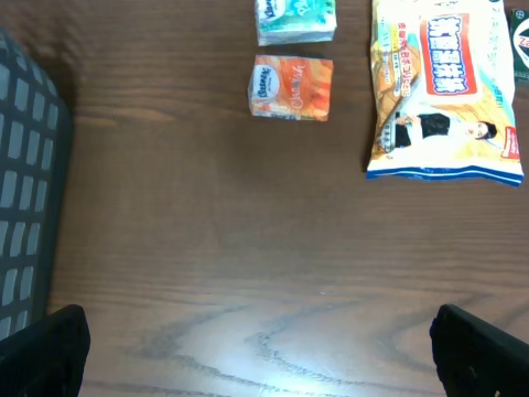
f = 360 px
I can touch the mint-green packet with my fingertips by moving 0.034 m to the right, 0.074 m up and 0.297 m forward.
